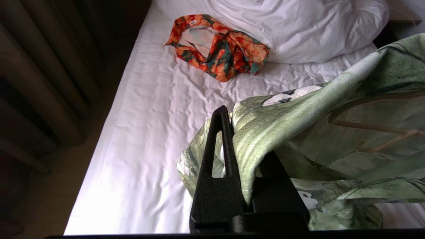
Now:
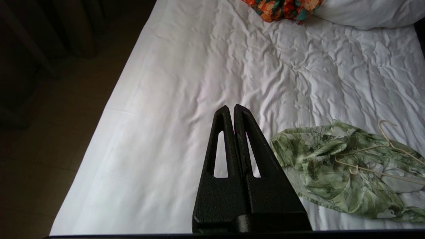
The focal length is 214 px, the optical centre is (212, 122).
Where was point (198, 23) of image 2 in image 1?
[155, 102]
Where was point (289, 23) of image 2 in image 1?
[245, 76]
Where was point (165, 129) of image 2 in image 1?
[129, 228]
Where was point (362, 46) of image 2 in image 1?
[324, 78]
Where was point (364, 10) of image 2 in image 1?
[313, 47]
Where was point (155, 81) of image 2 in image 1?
[116, 176]
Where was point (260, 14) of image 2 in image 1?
[215, 76]
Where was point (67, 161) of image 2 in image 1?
out of view
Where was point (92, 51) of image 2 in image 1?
[79, 138]
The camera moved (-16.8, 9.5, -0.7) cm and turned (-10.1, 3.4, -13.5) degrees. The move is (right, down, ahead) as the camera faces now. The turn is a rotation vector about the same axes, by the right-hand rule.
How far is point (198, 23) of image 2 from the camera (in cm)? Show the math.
Same point in image 1: (155, 102)
Lens distortion: small
With the camera's turn undone = (155, 102) rotated by (10.1, -3.4, 13.5) degrees = (150, 47)
Disparity in x = 150 - 198 = -48 px
Pixels from centre = 150 - 212 = -62 px
Depth = (focal length × move right - pixels from centre × move ahead) / disparity = (214 × (-16.8) - (-62) × (-0.7)) / (-48) = (-3595.2 - 43.4) / (-48) = -3638.6 / (-48) = 75.8 cm
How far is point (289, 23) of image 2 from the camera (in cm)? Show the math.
Same point in image 1: (245, 76)
Lens distortion: small
With the camera's turn undone = (245, 76) rotated by (10.1, -3.4, 13.5) degrees = (248, 44)
Disparity in x = 248 - 289 = -41 px
Pixels from centre = 248 - 212 = 36 px
Depth = (focal length × move right - pixels from centre × move ahead) / disparity = (214 × (-16.8) - 36 × (-0.7)) / (-41) = (-3595.2 - (-25.2)) / (-41) = -3570 / (-41) = 87.1 cm
